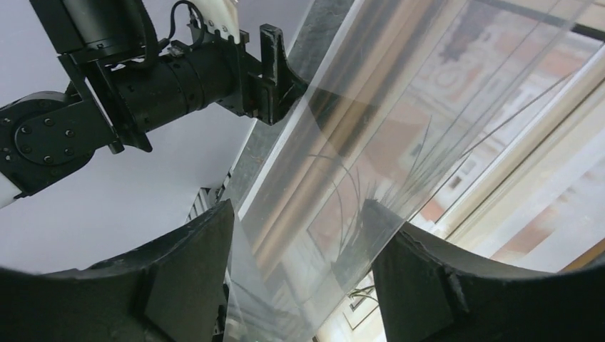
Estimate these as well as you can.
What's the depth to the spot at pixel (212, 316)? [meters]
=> Around 0.113 meters.
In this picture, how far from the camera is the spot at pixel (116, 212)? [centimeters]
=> Approximately 57.9 centimeters.
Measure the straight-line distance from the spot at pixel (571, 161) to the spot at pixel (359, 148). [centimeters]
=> ~16.2 centimeters
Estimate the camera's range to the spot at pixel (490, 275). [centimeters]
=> I'd estimate 6.1 centimeters.
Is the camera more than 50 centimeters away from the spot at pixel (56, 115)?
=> no
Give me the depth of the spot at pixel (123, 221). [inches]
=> Maybe 23.5 inches.
